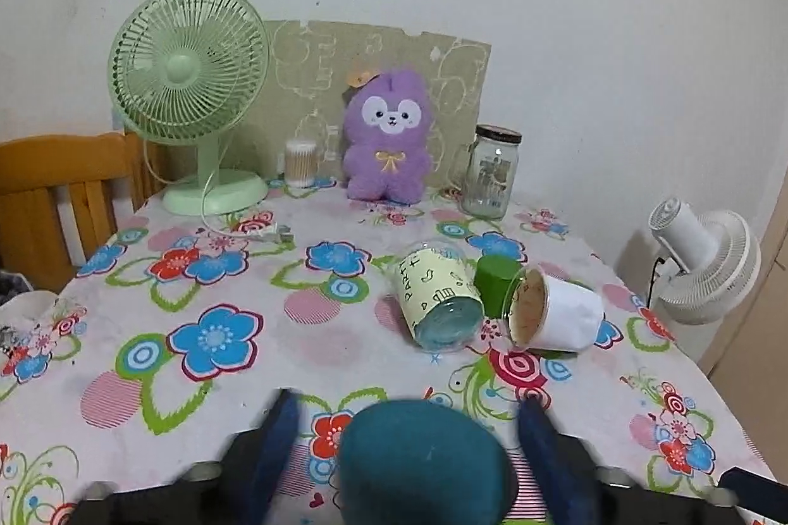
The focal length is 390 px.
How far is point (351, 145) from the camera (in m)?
0.59
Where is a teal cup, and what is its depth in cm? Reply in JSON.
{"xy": [423, 492], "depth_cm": 10.6}
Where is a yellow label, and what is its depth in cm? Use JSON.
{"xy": [438, 295], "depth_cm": 29.2}
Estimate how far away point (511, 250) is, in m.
0.52
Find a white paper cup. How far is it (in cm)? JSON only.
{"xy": [560, 310], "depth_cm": 29.6}
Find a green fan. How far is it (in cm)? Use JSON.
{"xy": [191, 93], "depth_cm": 37.4}
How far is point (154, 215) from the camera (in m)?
0.49
